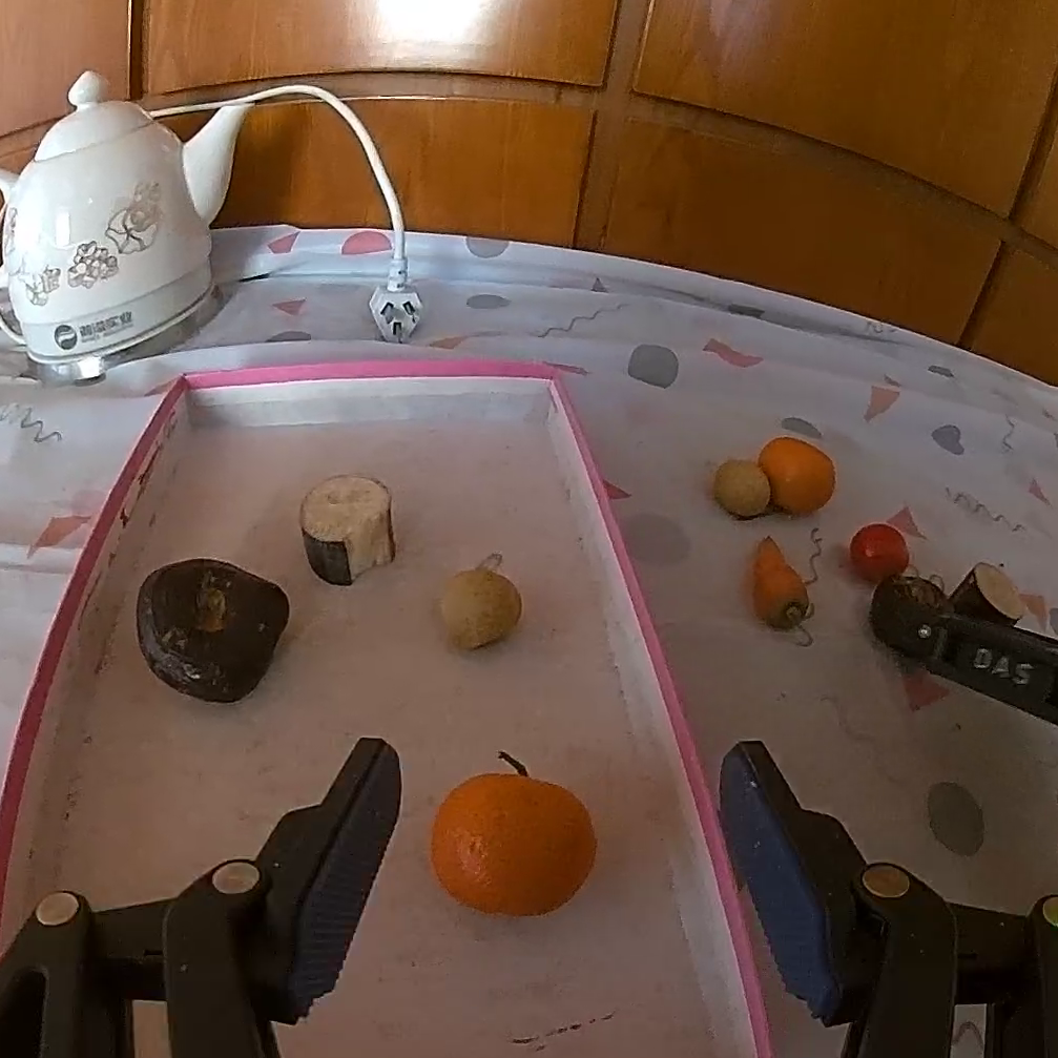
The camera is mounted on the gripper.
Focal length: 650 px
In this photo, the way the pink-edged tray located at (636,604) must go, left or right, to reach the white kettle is left.
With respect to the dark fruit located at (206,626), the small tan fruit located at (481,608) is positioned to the right in the frame.
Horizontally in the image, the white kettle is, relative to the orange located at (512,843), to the left.
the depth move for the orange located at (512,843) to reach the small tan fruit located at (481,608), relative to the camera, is farther
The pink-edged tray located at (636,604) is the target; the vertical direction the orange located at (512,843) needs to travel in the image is up.
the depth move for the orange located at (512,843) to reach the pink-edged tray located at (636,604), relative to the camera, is farther
